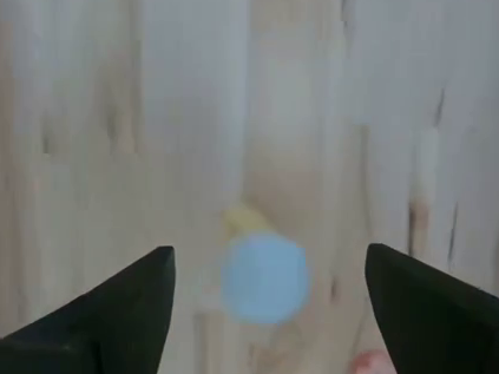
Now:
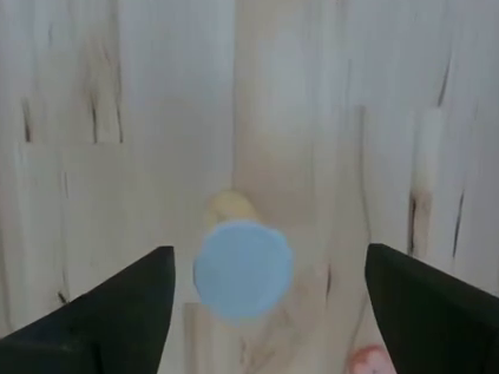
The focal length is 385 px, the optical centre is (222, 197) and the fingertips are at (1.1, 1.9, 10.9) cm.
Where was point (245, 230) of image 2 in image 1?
[258, 241]
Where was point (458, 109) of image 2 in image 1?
[453, 127]
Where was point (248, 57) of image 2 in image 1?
[257, 74]
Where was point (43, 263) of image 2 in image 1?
[59, 270]
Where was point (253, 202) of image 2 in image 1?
[263, 213]
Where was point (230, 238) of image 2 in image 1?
[244, 248]
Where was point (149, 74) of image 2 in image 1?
[164, 89]
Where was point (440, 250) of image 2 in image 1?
[437, 260]
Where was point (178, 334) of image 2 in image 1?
[191, 340]
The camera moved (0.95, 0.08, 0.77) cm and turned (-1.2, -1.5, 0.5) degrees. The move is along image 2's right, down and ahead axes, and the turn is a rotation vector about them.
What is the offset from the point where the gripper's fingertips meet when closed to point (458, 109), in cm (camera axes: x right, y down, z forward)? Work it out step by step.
In image 1: (453, 127)
Lens distortion: small, but there's too little parallax to triangulate reliably
Estimated depth ≈ 16.4 cm
Right of the camera ≈ 10.2 cm
Down from the camera ≈ -3.8 cm
Offset = (right, down, depth) − fingertips = (10.2, -3.8, 16.4) − (1.1, 1.9, 10.9) = (9.1, -5.7, 5.5) cm
Between the fingers? no
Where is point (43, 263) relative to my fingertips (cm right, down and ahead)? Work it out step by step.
In image 1: (59, 270)
Lens distortion: small
Corrected for the turn = (59, 270) rotated by (1.2, 1.5, -0.5) degrees = (72, 262)
Parallax in x = 72 − 43 = 29 px
Pixels from centre = 72 − 222 = -150 px
Depth = (focal length × move right − pixels from centre × move ahead) ÷ parallax = (385 × 0.95 − (-150) × 0.77) ÷ 29 = (365.75 − (-115.5)) ÷ 29 = 481.25 ÷ 29 = 16.6 cm
Right of the camera = (x − centre x) × depth ÷ focal length = (43 − 222) × 16.6 ÷ 385 = -7.7 cm
Down from the camera = (y − centre y) × depth ÷ focal length = (263 − 197) × 16.6 ÷ 385 = 2.8 cm
Offset = (right, down, depth) − fingertips = (-7.7, 2.8, 16.6) − (1.1, 1.9, 10.9) = (-8.8, 0.9, 5.7) cm
Between the fingers? no
